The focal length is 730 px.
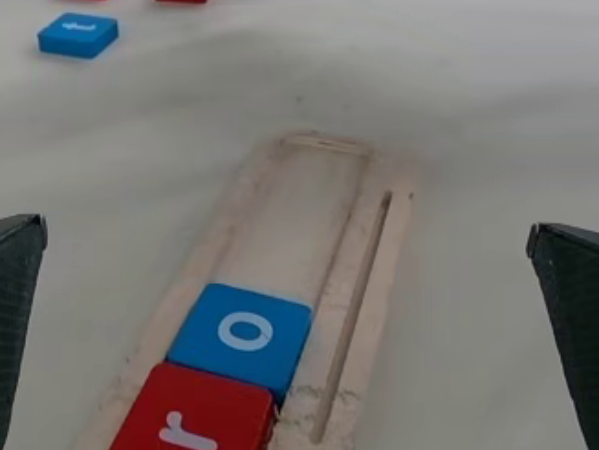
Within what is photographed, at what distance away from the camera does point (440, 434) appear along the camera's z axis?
0.179 metres

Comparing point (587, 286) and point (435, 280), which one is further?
point (435, 280)

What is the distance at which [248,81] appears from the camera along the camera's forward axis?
330 mm

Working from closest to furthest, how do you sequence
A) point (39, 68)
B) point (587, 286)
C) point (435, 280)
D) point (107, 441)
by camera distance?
point (587, 286)
point (107, 441)
point (435, 280)
point (39, 68)

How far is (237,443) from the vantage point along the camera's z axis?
0.158 meters

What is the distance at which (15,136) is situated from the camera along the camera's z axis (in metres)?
0.281

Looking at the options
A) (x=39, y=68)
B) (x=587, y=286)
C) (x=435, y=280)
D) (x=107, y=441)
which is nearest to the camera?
(x=587, y=286)

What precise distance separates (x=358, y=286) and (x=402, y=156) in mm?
83

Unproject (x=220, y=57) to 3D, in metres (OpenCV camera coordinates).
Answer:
(-0.039, -0.082, 0.351)

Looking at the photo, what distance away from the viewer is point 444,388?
0.625 feet

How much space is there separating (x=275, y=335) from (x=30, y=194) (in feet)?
0.382

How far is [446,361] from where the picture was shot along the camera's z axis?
0.651ft

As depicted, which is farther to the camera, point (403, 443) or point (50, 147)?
point (50, 147)

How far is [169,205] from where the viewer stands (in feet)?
0.814

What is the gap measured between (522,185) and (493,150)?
0.025 m

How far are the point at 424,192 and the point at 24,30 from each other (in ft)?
0.776

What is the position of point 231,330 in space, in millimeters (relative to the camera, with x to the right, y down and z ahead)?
(-17, 27, 183)

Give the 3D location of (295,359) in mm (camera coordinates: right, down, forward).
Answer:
(-1, 33, 178)

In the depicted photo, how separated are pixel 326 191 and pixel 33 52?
18.3cm

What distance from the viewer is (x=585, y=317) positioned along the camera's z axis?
0.092 m

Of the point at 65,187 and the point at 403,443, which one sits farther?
the point at 65,187

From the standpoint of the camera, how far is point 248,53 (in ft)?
1.162

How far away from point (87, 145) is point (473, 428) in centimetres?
17.7
